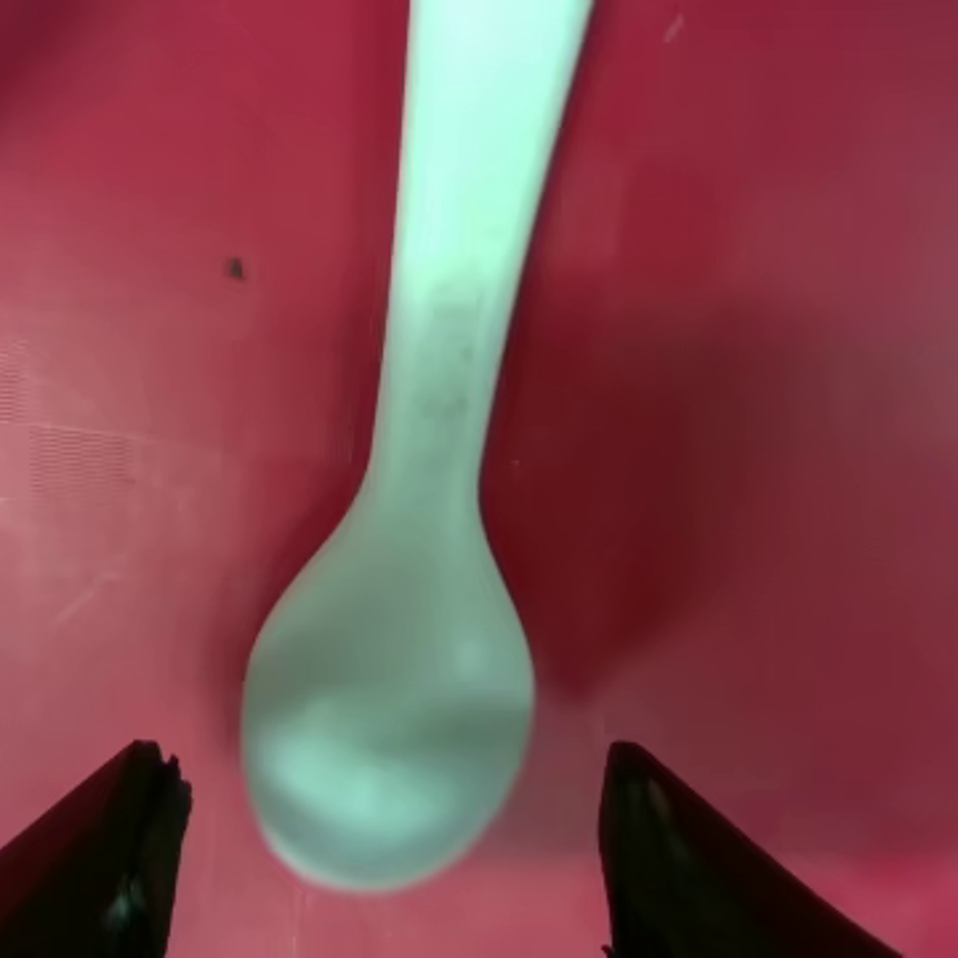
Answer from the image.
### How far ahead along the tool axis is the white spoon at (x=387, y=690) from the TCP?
Looks like 0.4 inches.

